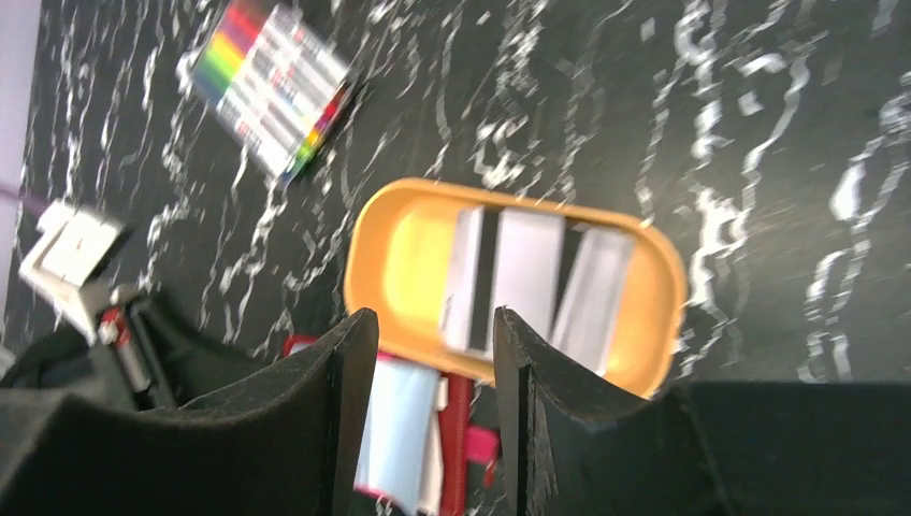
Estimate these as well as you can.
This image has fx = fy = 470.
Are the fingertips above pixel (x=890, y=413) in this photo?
yes

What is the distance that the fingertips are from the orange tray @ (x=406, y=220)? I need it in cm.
17.2

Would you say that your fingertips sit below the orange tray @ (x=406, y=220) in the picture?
yes

